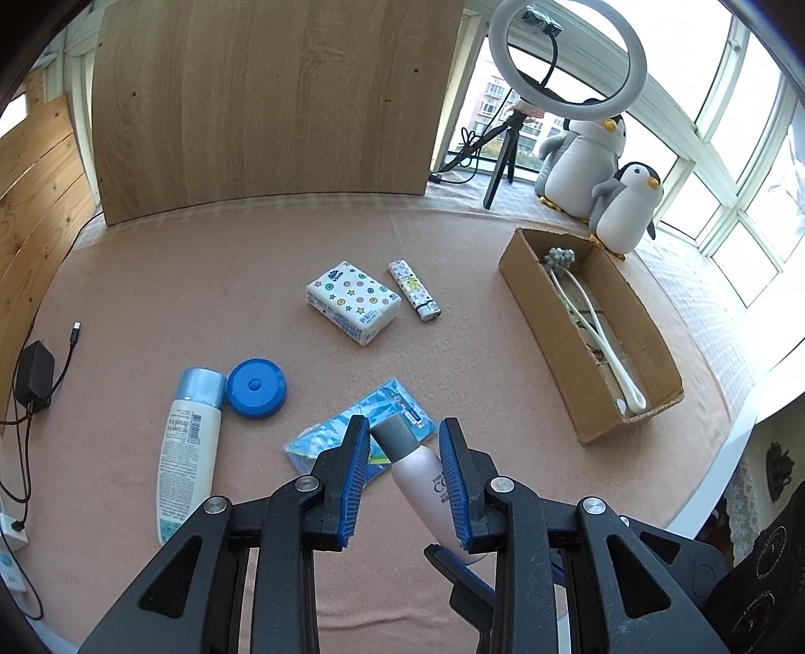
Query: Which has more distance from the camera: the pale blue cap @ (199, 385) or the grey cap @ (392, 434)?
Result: The pale blue cap
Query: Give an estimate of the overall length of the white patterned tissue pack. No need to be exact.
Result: 8 centimetres
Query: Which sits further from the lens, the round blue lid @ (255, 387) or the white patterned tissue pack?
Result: The white patterned tissue pack
